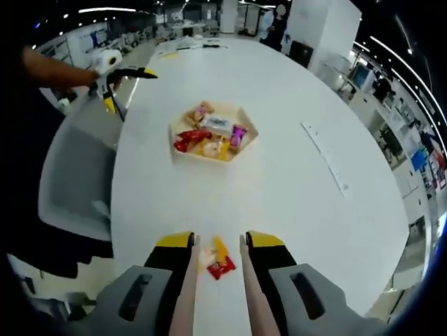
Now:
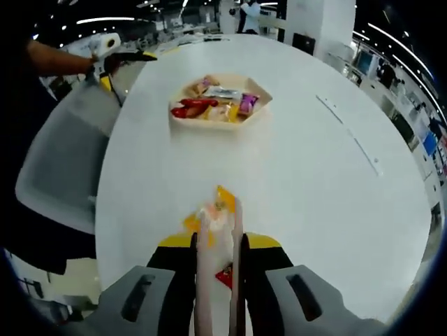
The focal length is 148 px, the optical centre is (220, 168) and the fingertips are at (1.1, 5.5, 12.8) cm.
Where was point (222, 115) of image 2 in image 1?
[215, 152]
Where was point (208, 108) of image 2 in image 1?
[204, 140]
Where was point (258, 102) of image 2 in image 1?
[247, 135]
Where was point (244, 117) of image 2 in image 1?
[233, 152]
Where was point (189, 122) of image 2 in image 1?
[188, 155]
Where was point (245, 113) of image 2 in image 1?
[235, 148]
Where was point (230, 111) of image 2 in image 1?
[222, 147]
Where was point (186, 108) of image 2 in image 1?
[186, 143]
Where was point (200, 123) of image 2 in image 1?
[197, 157]
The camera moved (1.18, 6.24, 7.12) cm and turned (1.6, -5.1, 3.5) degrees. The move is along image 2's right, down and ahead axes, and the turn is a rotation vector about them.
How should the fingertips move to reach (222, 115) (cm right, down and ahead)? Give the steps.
In image 1: (215, 152)
Lens distortion: small
With the camera's turn undone = (215, 152) rotated by (-1.6, 5.1, -3.5) degrees = (227, 156)
Shift in y = 156 - 115 = 41 px
Pixels from centre = 156 - 168 = -12 px
Depth = (focal length · move down - pixels from centre · move ahead) / shift = (148 · 6.24 - (-12) · 7.12) / 41 = (923.52 - (-85.44)) / 41 = 1008.96 / 41 = 24.6 cm
Right of the camera ≈ 0.3 cm
Down from the camera ≈ -9.2 cm
Offset = (right, down, depth) - fingertips = (0.3, -9.2, 24.6) - (1.1, 5.5, 12.8) = (-0.8, -14.7, 11.8) cm
Would closing now pinch that exact spot? no
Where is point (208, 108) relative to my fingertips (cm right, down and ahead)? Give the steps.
In image 1: (204, 140)
Lens distortion: too large to triangulate
Estimated depth ≈ 27.2 cm
Right of the camera ≈ -2.4 cm
Down from the camera ≈ -11.9 cm
Offset = (right, down, depth) - fingertips = (-2.4, -11.9, 27.2) - (1.1, 5.5, 12.8) = (-3.5, -17.4, 14.4) cm
Would closing now pinch that exact spot? no
